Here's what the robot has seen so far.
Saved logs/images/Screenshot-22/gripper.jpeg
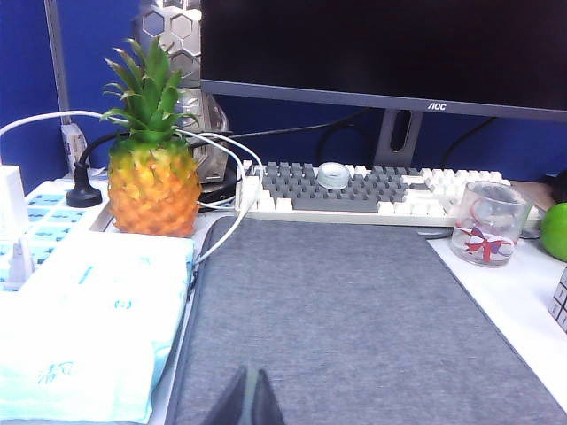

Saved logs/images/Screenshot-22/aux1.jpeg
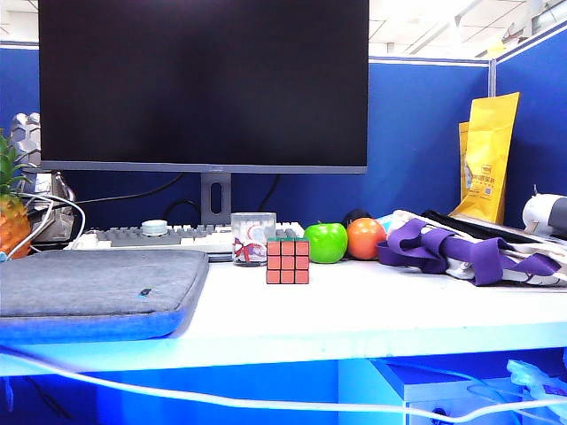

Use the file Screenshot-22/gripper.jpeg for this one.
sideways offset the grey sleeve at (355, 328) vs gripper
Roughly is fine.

That's 6 cm right.

